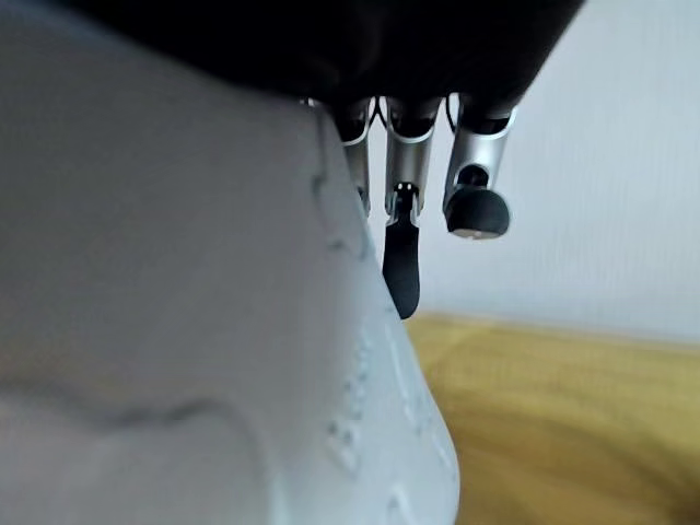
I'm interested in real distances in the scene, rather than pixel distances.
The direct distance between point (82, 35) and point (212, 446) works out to 7 centimeters.
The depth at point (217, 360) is 5 centimeters.
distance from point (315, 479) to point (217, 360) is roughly 5 centimeters
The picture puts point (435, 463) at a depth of 12 centimeters.
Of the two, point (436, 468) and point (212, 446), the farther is point (436, 468).
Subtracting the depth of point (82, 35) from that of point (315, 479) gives 4 centimeters.
